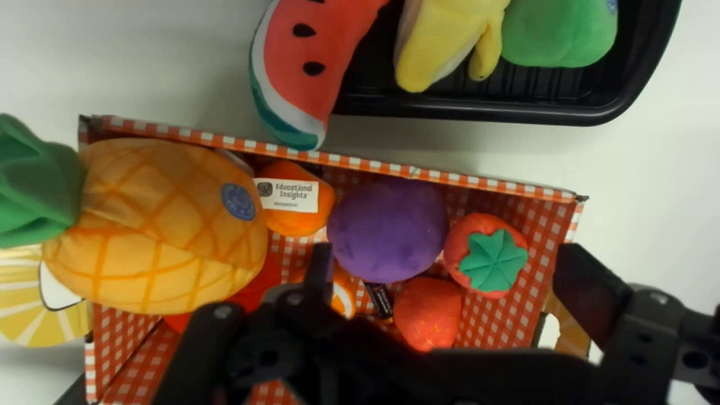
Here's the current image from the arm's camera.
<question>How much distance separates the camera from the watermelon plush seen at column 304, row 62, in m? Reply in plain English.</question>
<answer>Depth: 0.185 m.</answer>
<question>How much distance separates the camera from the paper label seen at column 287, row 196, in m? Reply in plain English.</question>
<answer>Depth: 0.246 m.</answer>
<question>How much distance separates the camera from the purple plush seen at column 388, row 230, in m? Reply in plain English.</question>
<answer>Depth: 0.251 m.</answer>
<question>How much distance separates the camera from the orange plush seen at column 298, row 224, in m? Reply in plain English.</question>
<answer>Depth: 0.257 m.</answer>
